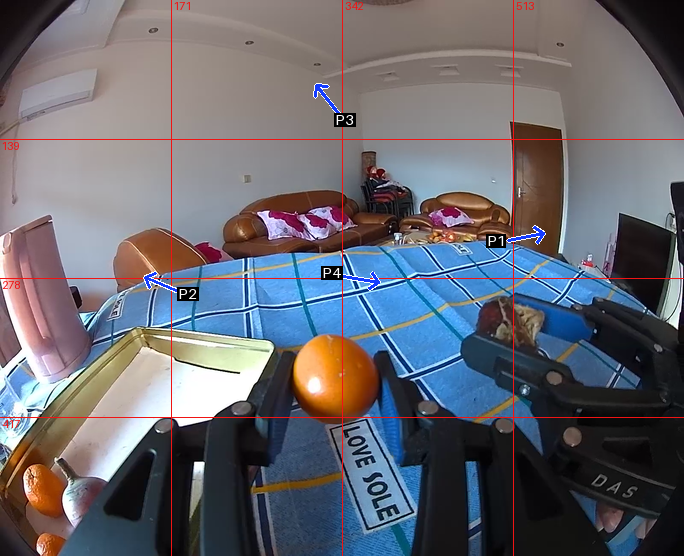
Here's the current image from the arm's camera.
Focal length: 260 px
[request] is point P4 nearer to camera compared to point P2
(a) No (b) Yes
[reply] b
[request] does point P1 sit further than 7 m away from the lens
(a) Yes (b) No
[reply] b
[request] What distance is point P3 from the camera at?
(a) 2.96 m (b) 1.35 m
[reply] a
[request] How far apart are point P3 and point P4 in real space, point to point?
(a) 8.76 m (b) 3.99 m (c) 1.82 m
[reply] b
